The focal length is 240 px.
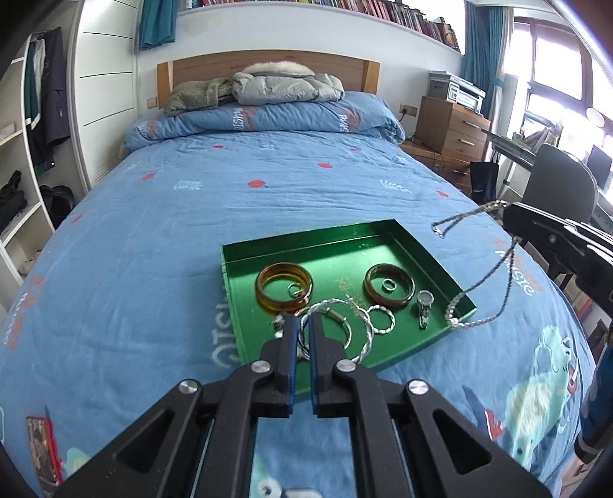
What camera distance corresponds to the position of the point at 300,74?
3.370 ft

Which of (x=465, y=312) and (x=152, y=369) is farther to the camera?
(x=465, y=312)

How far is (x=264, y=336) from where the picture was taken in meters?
0.25

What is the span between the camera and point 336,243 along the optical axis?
380 mm

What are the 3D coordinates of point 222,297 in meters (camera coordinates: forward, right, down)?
(0.284, -0.104, 0.050)

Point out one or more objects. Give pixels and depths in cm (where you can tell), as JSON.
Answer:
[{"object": "twisted silver bangle", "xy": [368, 343]}, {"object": "red phone", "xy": [42, 448]}, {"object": "small watch", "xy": [423, 312], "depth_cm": 27.3}, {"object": "chair", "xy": [556, 188]}, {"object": "green tray", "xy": [437, 264], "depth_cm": 31.8}, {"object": "wooden dresser", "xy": [448, 130], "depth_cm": 127.2}]

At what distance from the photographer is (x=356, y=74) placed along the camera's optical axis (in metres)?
1.25

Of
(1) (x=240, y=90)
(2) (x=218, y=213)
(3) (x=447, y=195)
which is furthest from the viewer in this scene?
(1) (x=240, y=90)

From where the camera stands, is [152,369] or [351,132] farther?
[351,132]

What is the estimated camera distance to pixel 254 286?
304mm

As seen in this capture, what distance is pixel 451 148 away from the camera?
4.479 ft

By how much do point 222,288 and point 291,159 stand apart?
1.811ft

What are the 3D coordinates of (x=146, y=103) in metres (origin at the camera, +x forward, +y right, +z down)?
(1.172, -1.176, -1.158)

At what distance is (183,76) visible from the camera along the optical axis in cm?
107.8

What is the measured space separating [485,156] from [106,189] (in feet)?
8.03

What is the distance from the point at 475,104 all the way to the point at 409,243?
188.4 centimetres

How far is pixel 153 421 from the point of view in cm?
4.3

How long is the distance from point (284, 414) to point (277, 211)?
41.3 cm
